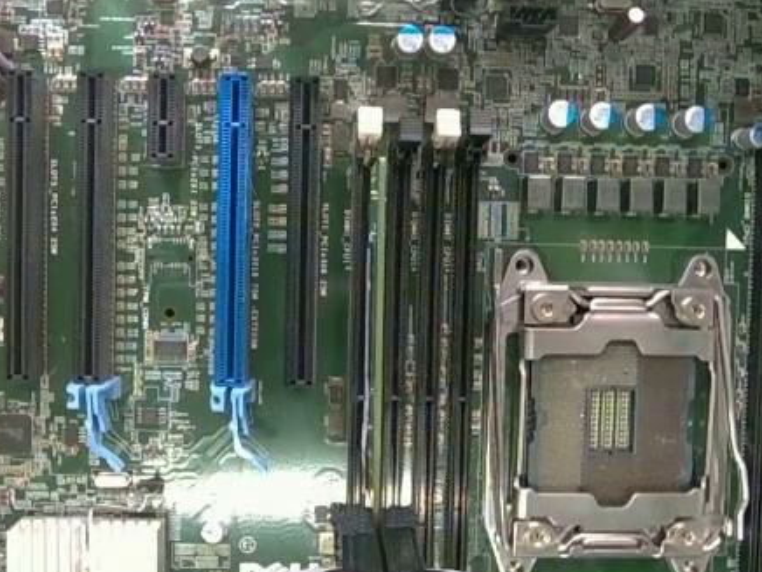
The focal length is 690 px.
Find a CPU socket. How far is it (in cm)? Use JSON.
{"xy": [609, 424], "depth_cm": 21.2}
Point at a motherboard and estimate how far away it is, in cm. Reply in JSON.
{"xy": [275, 237], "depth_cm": 21.0}
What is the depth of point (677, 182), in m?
0.210
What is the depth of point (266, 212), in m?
0.209
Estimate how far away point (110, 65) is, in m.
0.206
